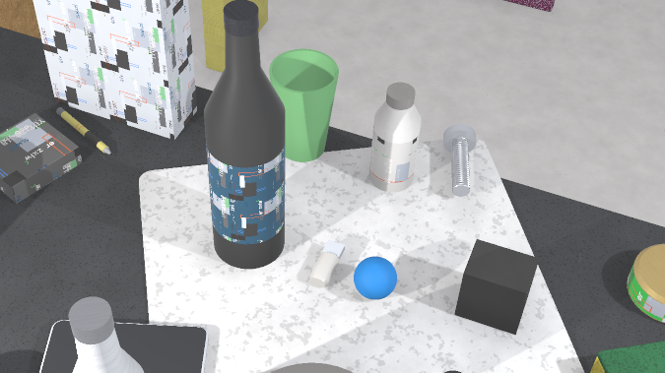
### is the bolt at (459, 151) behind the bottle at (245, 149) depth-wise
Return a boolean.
True

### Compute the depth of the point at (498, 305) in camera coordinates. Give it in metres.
The z-distance from the camera to the point at (498, 305) is 0.945 meters.

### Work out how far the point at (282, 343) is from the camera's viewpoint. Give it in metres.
Measured from the camera, the point at (282, 343) is 0.948 meters away.

